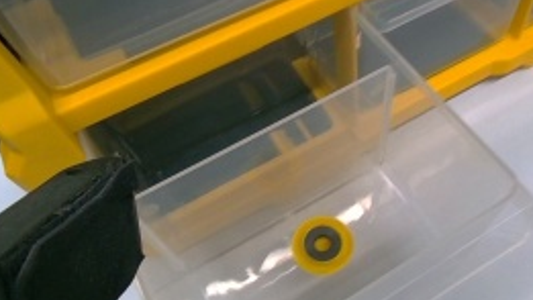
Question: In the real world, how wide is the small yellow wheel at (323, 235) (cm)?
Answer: Around 3.0 cm across.

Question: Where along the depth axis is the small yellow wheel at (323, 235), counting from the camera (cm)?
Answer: Roughly 22.2 cm.

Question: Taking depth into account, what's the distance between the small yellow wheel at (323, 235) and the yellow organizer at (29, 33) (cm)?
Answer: 14.7 cm or so.

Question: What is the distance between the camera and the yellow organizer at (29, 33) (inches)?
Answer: Maybe 5.1 in.

